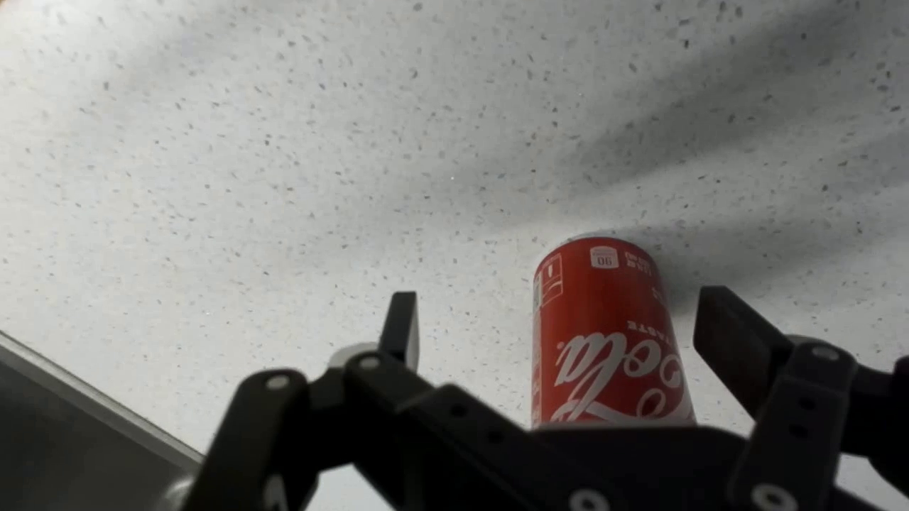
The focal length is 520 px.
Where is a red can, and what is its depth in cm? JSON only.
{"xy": [607, 363], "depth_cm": 17.5}
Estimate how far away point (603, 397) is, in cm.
16.6
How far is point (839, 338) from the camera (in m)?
0.252
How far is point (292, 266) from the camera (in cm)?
26.6
